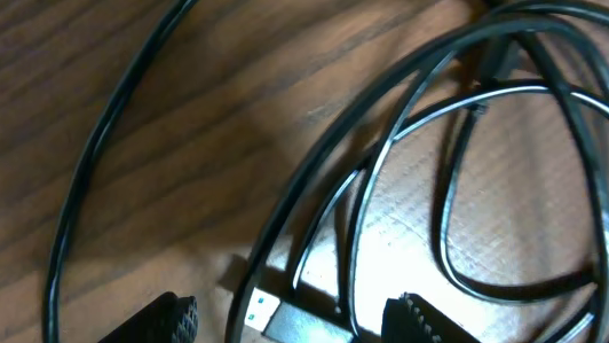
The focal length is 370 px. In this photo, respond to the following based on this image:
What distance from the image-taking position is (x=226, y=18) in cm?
10.7

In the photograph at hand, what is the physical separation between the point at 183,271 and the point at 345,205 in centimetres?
5.6

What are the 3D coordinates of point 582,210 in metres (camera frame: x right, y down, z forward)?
(0.102, 0.014, 0.139)

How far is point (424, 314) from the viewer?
0.08 meters

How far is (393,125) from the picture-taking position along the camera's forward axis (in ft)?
0.38

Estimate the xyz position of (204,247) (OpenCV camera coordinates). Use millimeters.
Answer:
(-32, 24, 117)

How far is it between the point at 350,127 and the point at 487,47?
5.2 centimetres

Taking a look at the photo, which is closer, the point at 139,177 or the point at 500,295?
the point at 139,177

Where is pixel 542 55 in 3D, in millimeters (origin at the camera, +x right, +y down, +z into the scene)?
(72, -35, 116)

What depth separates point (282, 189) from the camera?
0.387 feet

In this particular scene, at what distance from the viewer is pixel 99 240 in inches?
4.35

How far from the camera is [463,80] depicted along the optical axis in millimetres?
122

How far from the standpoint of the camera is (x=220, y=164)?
113 mm

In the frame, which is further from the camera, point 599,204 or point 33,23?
point 599,204

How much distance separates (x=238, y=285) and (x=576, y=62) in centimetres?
13.5

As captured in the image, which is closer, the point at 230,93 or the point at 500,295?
the point at 230,93

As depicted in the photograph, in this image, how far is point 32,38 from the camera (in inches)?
3.89

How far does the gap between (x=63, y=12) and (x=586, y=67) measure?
0.16m

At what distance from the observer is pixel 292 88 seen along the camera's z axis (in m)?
0.11

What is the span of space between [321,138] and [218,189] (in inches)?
1.40

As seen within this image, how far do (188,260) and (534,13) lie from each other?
130 millimetres
